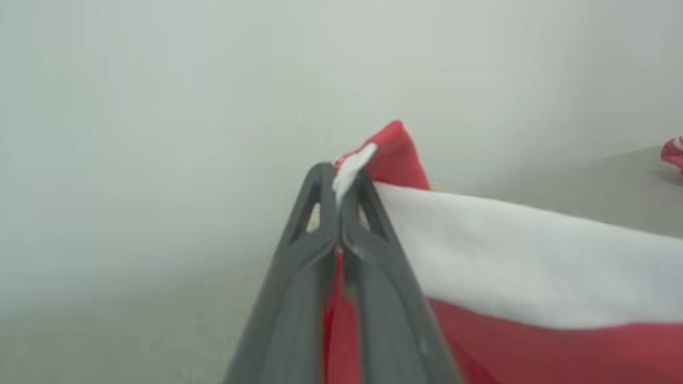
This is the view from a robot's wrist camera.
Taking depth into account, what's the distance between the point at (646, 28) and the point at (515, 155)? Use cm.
Approx. 31.4 centimeters
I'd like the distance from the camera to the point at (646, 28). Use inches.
Approx. 27.8 inches
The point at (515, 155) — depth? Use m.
Approx. 0.692 meters
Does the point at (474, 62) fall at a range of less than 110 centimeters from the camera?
Yes
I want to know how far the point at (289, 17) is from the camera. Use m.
Approx. 0.455 meters
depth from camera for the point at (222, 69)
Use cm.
Approx. 44.8 centimeters
